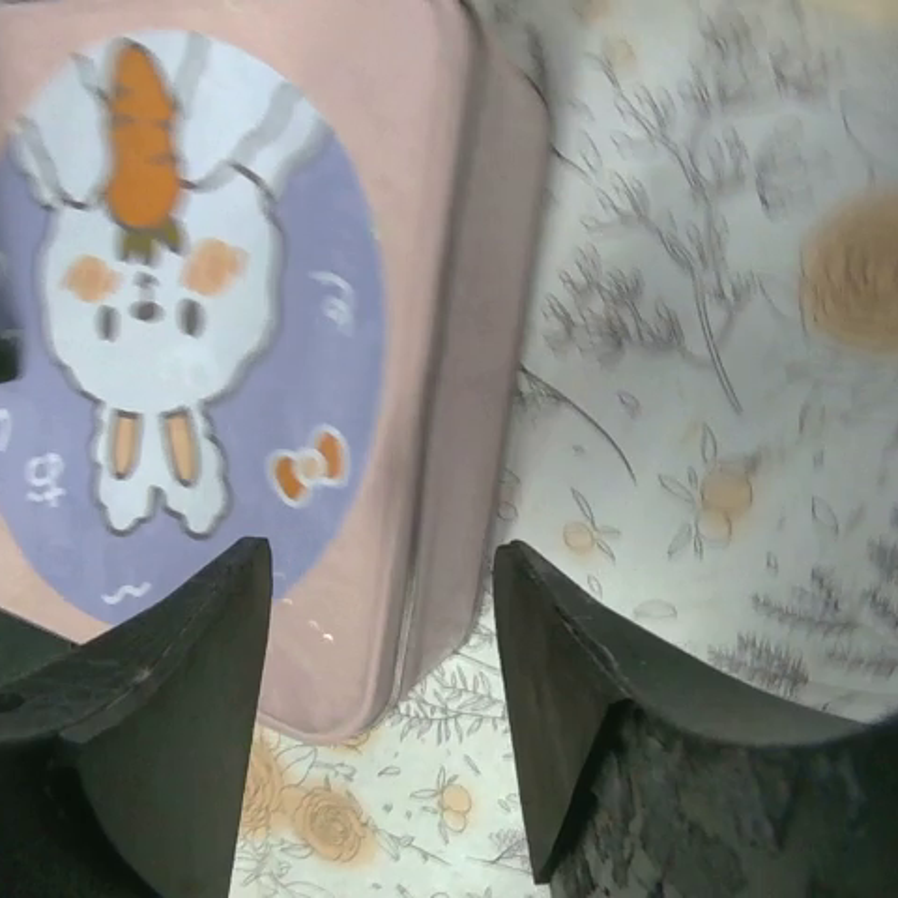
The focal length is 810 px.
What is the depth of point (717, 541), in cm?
22.0
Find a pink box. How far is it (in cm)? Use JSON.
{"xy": [242, 169], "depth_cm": 20.2}
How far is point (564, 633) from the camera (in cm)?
9.6
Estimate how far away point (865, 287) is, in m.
0.20
